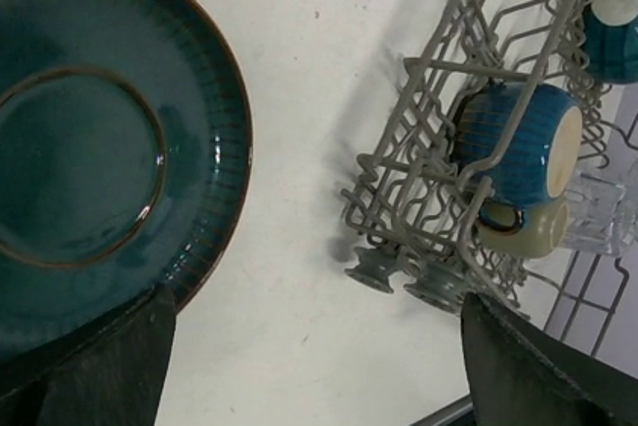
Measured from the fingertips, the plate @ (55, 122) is 0.11 meters away.
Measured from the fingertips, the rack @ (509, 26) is 0.35 meters away.
